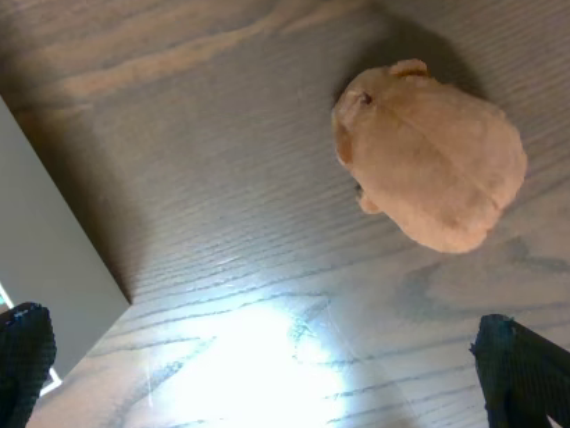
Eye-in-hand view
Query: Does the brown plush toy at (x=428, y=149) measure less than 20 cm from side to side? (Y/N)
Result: Y.
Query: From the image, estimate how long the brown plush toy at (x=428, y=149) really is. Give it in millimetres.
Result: 105 mm.
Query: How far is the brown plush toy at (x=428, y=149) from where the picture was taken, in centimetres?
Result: 22.3 cm.
